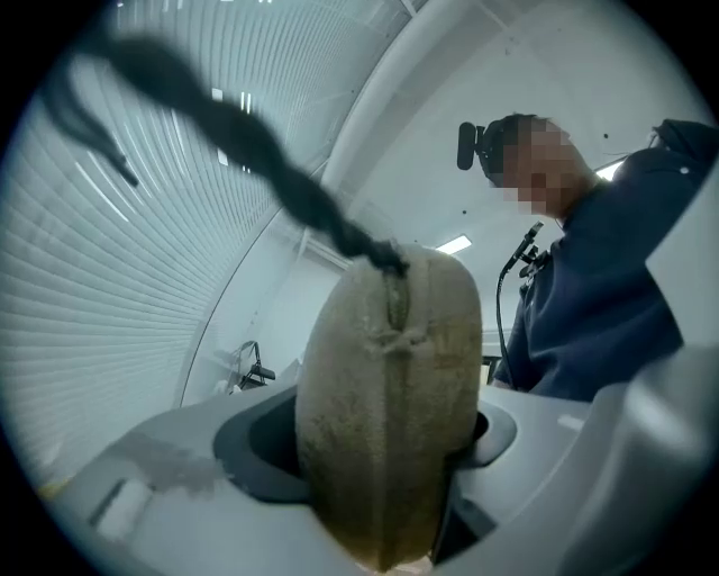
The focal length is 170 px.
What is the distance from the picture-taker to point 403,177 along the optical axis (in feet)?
6.583

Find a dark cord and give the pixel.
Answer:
(257, 152)

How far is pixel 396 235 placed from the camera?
10.147ft

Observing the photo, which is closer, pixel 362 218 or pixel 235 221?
pixel 235 221

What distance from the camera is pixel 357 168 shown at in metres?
2.095

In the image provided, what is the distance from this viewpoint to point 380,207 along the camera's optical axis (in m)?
2.608

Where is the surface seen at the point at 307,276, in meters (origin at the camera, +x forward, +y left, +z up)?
(3.180, 1.096, 0.299)

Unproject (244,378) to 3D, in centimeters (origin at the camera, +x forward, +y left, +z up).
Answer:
(214.9, 185.4, -134.9)

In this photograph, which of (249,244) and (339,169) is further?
(339,169)

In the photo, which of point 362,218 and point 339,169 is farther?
point 362,218

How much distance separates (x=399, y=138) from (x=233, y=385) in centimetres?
356.4

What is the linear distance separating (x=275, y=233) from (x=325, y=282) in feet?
7.534

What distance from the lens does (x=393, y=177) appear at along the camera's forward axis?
2.051m

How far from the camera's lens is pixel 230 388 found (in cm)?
155.4

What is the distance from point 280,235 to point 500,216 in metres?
2.743

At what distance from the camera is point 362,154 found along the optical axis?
1.882 metres

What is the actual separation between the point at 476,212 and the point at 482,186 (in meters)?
0.416

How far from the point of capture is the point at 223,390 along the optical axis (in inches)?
49.65
